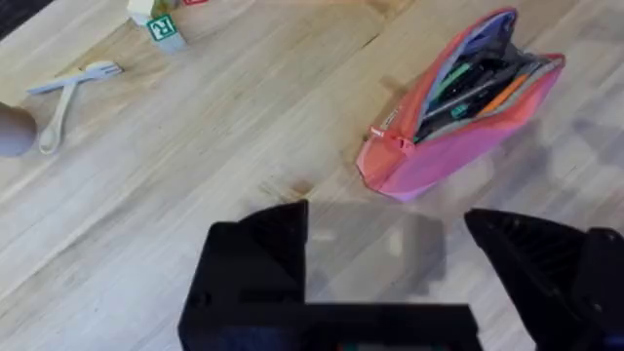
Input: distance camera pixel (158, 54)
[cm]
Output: 44.3 cm
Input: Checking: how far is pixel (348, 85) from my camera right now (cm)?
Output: 42.9 cm
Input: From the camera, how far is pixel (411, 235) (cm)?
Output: 40.1 cm
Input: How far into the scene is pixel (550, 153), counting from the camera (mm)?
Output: 412 mm
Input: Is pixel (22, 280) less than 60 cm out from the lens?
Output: yes
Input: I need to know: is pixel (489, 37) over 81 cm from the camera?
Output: no
